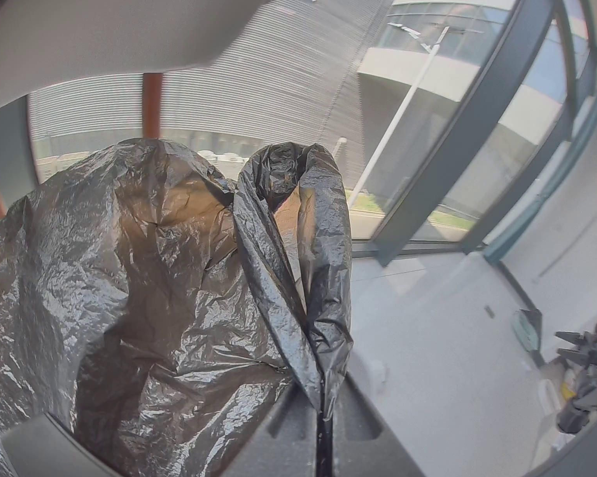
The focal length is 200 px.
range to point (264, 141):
23.6in
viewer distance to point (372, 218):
39.9in
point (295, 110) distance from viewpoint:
21.9in
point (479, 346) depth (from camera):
32.2in
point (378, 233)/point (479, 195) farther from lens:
point (479, 195)
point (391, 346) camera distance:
27.3in
